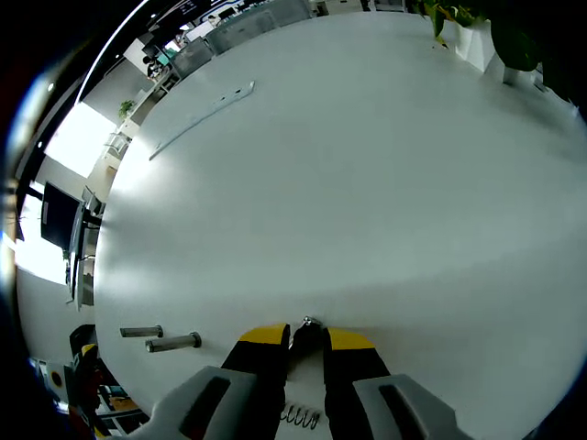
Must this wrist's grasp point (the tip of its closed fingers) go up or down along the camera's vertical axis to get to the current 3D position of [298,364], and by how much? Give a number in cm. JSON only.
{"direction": "down", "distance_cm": 3.3}

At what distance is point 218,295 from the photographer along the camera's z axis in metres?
0.155

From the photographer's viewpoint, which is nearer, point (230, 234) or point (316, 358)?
point (316, 358)

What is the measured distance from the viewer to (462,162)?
0.116 m

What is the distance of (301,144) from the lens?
0.562ft

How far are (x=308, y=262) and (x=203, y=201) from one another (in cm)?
14.2

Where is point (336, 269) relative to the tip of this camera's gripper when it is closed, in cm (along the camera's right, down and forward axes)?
(1.8, -3.7, 0.5)

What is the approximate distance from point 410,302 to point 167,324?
9.74 inches

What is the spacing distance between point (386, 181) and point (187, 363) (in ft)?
0.863

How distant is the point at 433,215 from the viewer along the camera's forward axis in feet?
0.382

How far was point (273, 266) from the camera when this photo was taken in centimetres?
14.6

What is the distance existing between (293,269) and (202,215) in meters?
0.122

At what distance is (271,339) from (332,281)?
5.9 centimetres

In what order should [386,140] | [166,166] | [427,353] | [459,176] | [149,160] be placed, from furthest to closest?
[149,160], [166,166], [386,140], [459,176], [427,353]

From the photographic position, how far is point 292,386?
11.4cm

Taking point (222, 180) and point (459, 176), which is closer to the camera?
point (459, 176)

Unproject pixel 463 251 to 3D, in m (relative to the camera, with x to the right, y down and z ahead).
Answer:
(0.113, 0.013, 0.102)

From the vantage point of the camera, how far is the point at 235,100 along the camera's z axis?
0.817 feet

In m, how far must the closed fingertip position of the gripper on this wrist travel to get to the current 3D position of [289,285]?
0.030

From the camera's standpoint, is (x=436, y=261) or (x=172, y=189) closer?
(x=436, y=261)

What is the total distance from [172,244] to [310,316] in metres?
0.183

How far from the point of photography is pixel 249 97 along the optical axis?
236 mm

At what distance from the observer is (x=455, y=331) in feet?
0.292

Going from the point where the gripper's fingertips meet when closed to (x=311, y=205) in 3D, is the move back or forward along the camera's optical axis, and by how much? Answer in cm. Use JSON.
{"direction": "forward", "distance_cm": 2.4}

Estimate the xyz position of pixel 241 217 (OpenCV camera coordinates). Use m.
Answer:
(-0.056, -0.014, 0.169)

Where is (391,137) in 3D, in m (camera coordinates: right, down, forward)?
(0.077, -0.084, 0.143)

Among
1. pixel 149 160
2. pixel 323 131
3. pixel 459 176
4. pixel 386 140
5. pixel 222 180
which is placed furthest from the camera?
pixel 149 160
